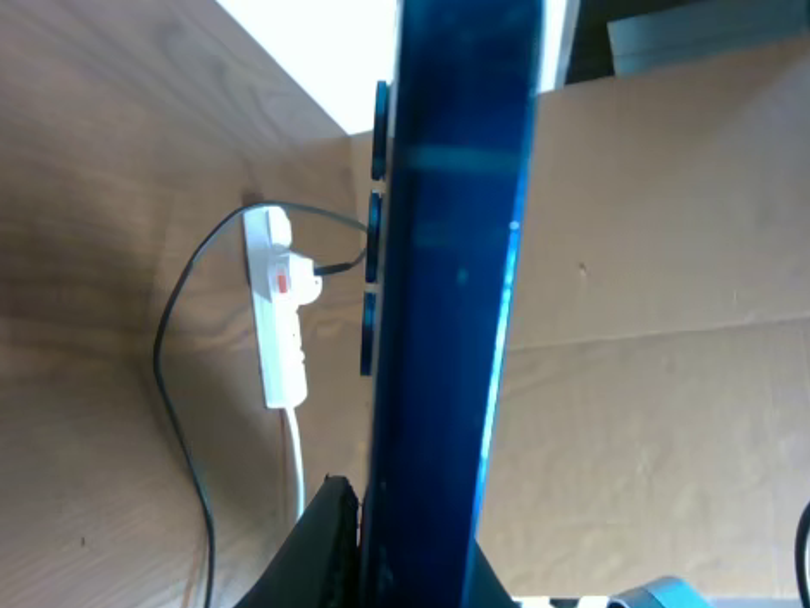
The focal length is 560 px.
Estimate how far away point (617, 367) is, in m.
0.871
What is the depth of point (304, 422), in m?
0.650
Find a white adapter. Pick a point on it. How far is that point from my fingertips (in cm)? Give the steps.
Where the fingertips would meet: pixel (385, 508), depth ≈ 9.5 cm
White adapter: pixel (285, 283), depth ≈ 53.3 cm
Ahead = object depth - fingertip depth = 53.3 - 9.5 = 43.8 cm
Right of the fingertips ≈ -9.9 cm
Down from the fingertips ≈ -6.0 cm
Total distance = √(ahead² + right² + down²) = √(43.8² + (-9.9)² + (-6.0)²) = 45.3 cm
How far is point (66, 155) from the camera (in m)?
0.341
